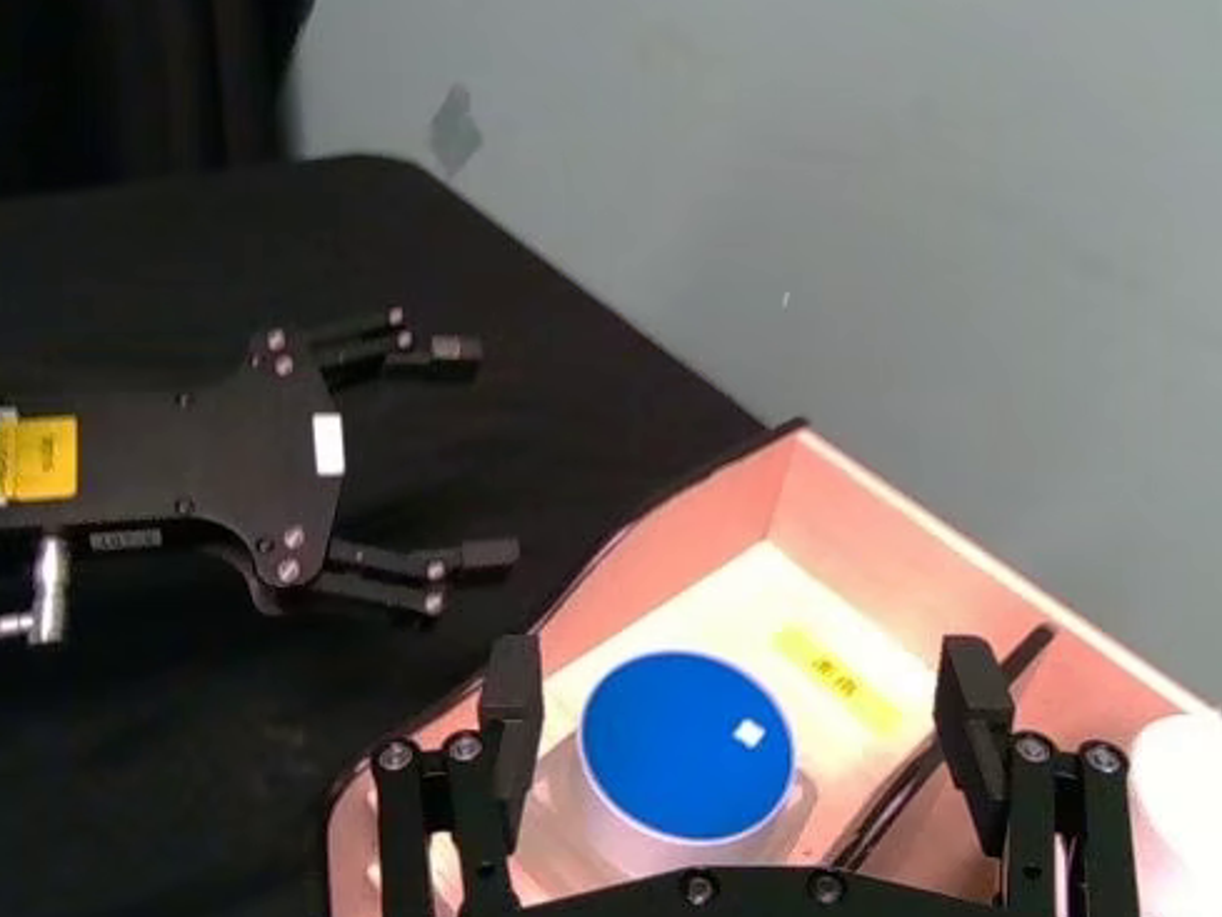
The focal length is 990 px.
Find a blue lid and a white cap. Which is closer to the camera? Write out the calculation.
Blue lid: pixel (683, 738), depth ~ 23.6 cm
White cap: pixel (1215, 828), depth ~ 18.4 cm
Comparison: 18.4 < 23.6
Closer to the camera: white cap
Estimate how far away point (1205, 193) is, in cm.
39.0
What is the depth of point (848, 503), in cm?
34.6
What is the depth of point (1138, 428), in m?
0.44
